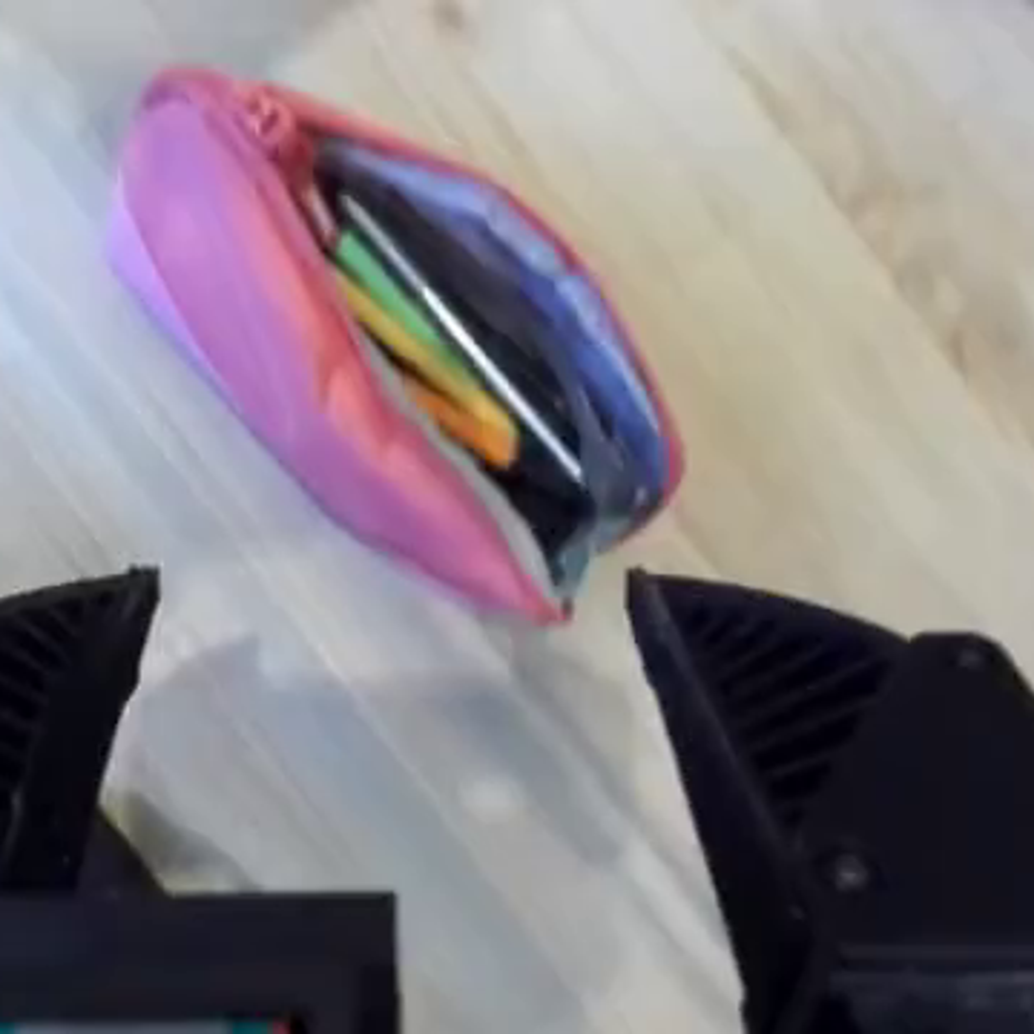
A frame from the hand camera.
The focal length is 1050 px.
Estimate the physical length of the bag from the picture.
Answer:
I'd say 0.22 m.
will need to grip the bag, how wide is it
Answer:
Maybe 0.12 m.
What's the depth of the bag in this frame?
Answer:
Close to 0.33 m.
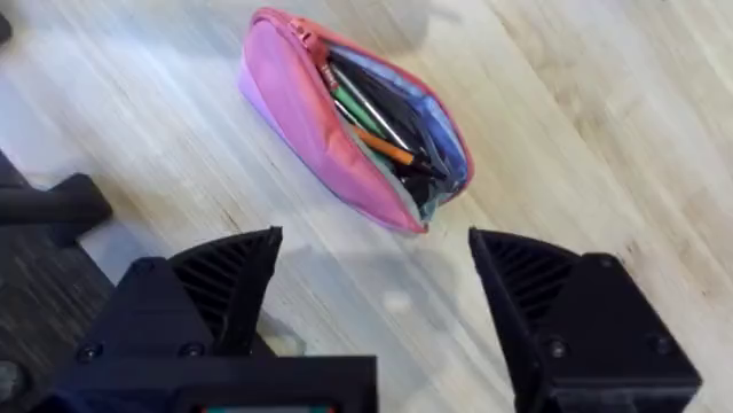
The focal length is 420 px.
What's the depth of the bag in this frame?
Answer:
Close to 0.31 m.
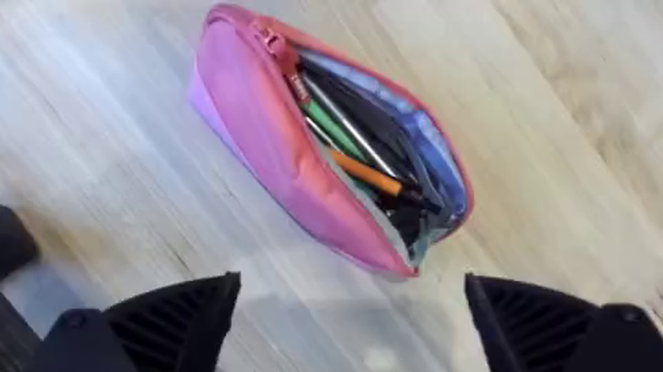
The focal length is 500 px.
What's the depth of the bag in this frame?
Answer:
Close to 0.32 m.
